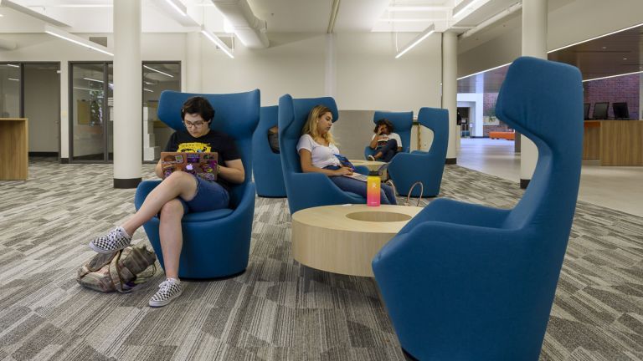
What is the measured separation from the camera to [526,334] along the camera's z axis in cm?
170

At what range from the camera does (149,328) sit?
243 centimetres

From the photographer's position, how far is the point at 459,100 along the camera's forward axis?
4003cm

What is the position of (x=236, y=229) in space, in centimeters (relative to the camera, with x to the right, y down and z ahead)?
(-52, 30, 319)

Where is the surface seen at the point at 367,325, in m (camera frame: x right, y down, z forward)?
(0.22, 0.69, 2.48)

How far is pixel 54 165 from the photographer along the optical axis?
13.0 metres

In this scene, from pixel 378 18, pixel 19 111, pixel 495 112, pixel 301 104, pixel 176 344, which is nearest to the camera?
pixel 495 112

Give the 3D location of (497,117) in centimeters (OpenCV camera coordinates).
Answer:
(53, -19, 158)

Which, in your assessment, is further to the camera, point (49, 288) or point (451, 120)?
point (451, 120)

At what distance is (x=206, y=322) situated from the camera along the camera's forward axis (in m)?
2.52

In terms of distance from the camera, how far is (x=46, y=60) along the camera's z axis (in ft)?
44.9

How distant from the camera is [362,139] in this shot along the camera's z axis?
13.4 m

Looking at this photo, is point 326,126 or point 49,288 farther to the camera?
point 326,126

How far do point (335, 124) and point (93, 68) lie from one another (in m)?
6.69

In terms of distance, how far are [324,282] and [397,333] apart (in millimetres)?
1327

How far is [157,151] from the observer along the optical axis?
47.8ft

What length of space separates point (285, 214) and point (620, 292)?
141 inches

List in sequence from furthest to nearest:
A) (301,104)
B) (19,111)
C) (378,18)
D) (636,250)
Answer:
(19,111) > (378,18) > (301,104) > (636,250)

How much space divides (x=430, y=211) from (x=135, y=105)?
23.5ft

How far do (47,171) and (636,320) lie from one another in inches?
452

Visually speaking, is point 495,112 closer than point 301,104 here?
Yes

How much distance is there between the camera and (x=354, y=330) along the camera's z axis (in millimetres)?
2416

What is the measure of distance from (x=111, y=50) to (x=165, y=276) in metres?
11.4
